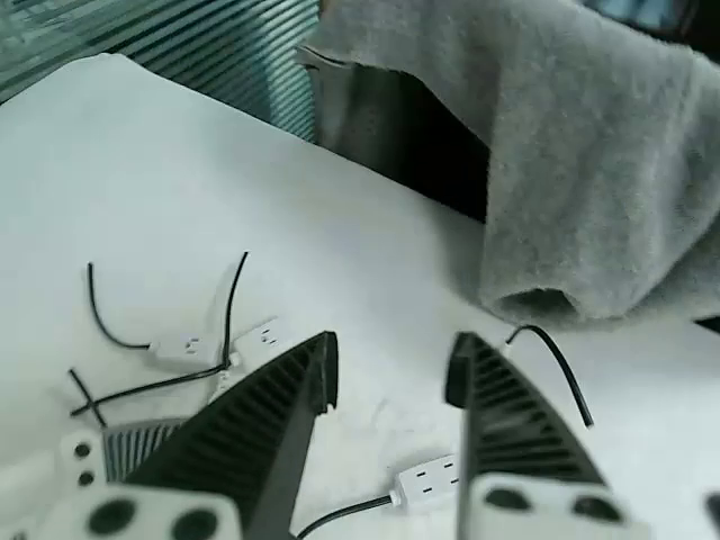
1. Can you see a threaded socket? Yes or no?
no
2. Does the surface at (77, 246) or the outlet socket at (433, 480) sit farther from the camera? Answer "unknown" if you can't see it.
The surface at (77, 246) is the farther one.
